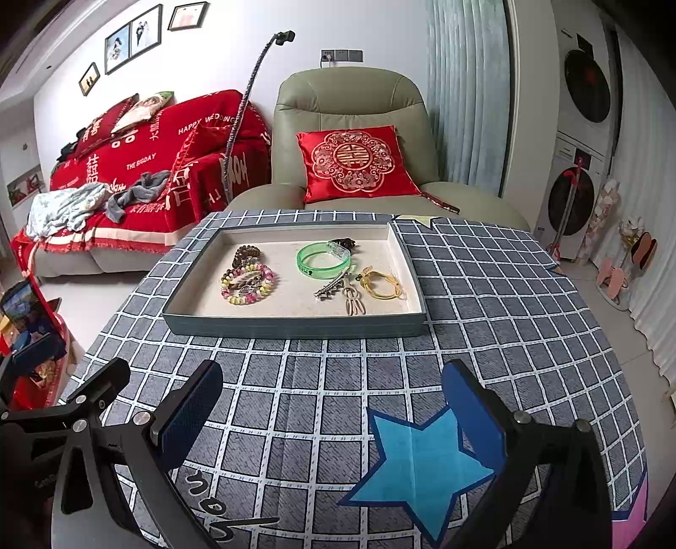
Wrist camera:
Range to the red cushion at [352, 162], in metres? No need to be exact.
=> 0.87 m
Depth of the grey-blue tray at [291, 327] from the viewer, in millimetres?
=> 255 mm
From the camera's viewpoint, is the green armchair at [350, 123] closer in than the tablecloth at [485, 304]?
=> No
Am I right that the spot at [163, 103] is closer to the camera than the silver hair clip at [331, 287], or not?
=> No
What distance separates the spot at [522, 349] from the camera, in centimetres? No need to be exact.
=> 24 cm
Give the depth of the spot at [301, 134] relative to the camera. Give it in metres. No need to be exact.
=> 0.96 m
